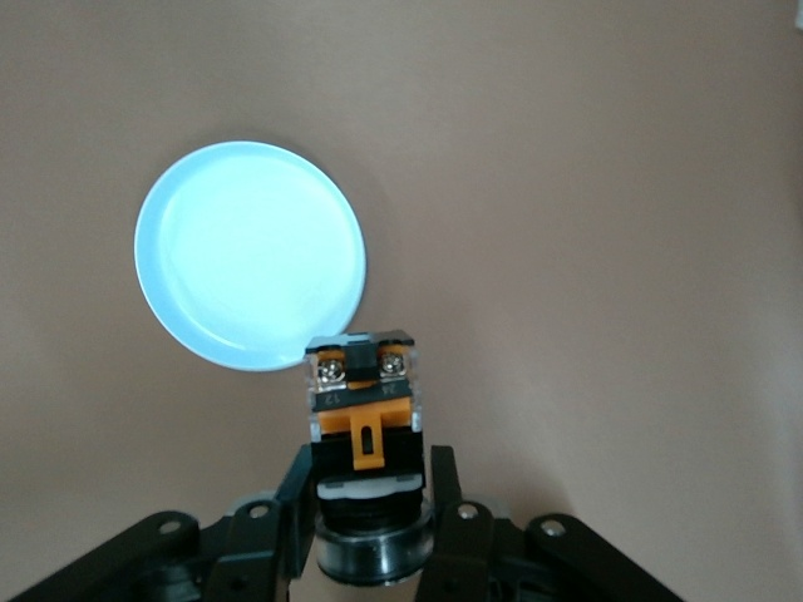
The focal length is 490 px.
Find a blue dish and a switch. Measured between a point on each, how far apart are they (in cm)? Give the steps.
Blue dish: at (249, 256), depth ≈ 40.9 cm
Switch: at (363, 414), depth ≈ 13.2 cm
Difference across the image ≈ 14.0 cm
Depth difference = 40.9 - 13.2 = 27.7 cm
Straight-line distance = √(difference across the image² + depth difference²) = √(14.0² + 27.7²) = 31.0 cm
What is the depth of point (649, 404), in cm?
44.7
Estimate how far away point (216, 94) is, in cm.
38.4
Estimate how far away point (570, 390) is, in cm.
44.3
